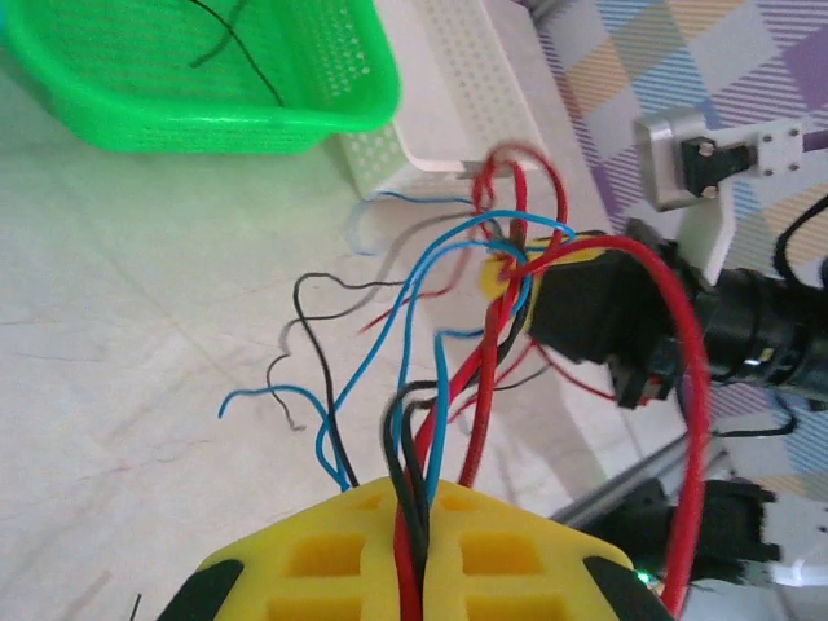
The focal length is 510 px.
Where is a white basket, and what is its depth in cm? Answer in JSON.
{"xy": [463, 104], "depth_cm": 60.1}
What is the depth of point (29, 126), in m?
0.326
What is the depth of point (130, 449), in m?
0.303
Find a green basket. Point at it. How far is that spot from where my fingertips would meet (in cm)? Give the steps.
Where the fingertips would meet: at (410, 504), depth ≈ 9.3 cm
Green basket: at (113, 61), depth ≈ 36.9 cm
Forward = object depth - fingertip depth = 36.9 - 9.3 = 27.6 cm
Right of the fingertips ≈ -21.6 cm
Down from the fingertips ≈ -21.9 cm
Distance = √(forward² + right² + down²) = √(27.6² + (-21.6)² + (-21.9)²) = 41.3 cm
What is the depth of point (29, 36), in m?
0.249
